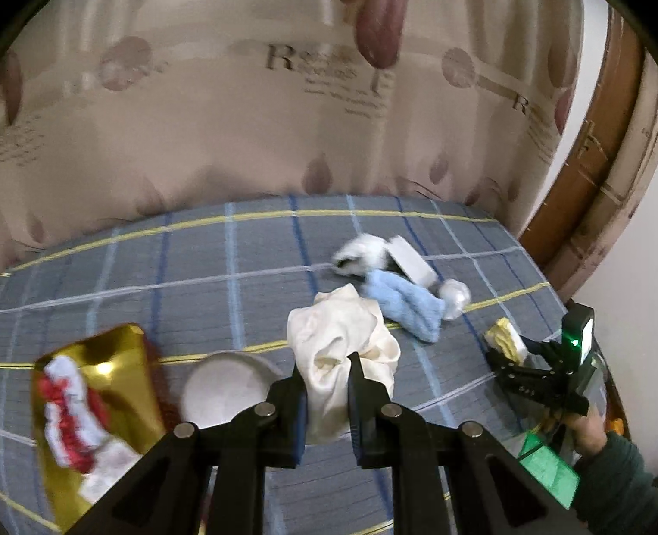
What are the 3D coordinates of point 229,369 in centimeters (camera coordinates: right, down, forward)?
(-8.8, 8.9, 21.0)

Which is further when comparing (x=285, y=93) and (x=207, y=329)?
(x=285, y=93)

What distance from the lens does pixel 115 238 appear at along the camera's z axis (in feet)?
1.09

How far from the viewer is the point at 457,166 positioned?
50.8cm

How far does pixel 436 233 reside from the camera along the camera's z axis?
48.4cm

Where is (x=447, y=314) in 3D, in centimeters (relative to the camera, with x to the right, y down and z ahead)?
(15.6, 6.0, 32.0)

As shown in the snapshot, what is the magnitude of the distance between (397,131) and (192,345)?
452 mm

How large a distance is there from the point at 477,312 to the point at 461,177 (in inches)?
13.34

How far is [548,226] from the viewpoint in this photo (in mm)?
862

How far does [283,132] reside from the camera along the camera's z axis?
1.178ft

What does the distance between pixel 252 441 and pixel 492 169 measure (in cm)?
70.5

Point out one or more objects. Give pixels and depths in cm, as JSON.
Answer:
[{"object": "balled plastic bag", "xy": [454, 296], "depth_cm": 31.8}, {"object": "beige curtain", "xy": [245, 141], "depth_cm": 34.8}, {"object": "gold packet", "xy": [124, 356], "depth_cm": 19.1}, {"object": "white block", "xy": [411, 259], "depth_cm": 33.4}, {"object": "steel bowl", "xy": [224, 391], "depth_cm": 19.5}, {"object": "crumpled cream cloth", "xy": [340, 330], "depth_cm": 11.1}]

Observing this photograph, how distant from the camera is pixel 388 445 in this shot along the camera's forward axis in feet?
0.20

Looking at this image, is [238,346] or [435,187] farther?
[435,187]

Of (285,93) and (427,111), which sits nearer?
(285,93)

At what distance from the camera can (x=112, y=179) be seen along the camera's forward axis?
0.29m

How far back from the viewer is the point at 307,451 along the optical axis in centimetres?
20.3

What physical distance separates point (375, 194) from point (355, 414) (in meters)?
0.48
